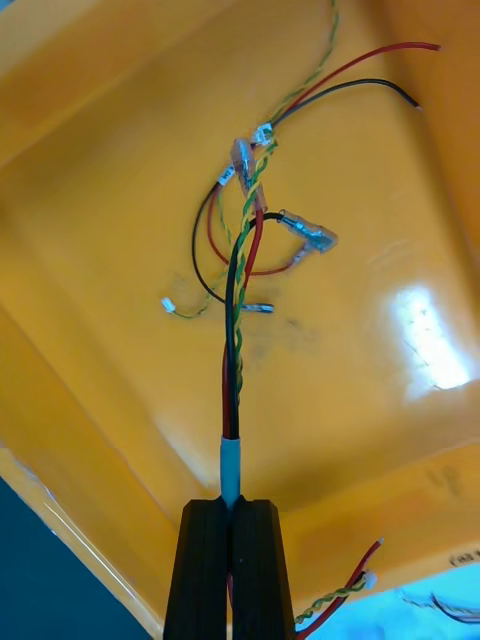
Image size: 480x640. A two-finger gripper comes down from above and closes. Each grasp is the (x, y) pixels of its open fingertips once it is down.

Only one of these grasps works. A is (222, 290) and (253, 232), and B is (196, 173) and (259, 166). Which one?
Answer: A

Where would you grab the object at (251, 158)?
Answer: [[183, 246], [287, 243]]

